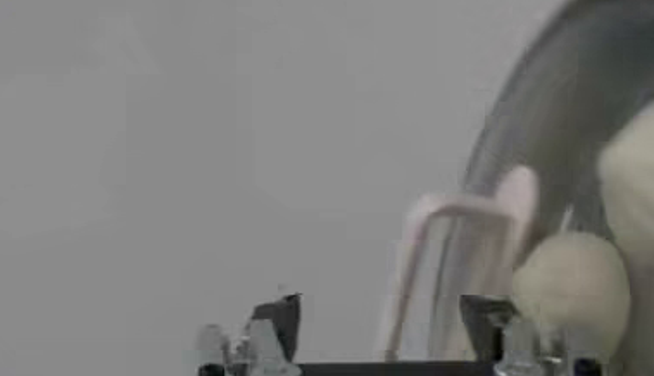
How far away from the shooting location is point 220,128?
53.1 centimetres

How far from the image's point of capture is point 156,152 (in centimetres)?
53.0

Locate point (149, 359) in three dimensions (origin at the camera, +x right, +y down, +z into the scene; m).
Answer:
(-0.168, 0.163, 0.547)

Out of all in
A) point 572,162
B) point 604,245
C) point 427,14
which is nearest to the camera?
point 604,245

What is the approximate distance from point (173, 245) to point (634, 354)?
1.303ft

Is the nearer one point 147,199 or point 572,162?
point 572,162

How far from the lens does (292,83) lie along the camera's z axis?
0.531m

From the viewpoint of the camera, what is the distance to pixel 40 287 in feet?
1.755

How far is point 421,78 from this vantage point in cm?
53.7

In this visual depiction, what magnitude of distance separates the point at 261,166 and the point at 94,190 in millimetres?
154

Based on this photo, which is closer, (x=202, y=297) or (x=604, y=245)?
(x=604, y=245)

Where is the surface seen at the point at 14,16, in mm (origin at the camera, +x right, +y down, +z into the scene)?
(-279, -153, 513)

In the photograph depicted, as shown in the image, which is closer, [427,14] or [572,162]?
[572,162]

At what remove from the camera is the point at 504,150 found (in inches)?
13.54

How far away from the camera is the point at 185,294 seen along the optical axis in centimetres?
54.3

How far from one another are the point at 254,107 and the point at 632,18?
1.144ft

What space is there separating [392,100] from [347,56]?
0.196ft

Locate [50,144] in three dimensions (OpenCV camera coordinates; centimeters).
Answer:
(-25.1, -4.0, 52.4)

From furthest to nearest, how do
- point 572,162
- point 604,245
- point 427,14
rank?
point 427,14 → point 572,162 → point 604,245

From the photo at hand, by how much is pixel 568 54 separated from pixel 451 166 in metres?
0.263

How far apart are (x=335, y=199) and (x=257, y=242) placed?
0.276 ft

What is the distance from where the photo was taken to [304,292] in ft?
1.807

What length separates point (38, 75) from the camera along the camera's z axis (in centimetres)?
51.8
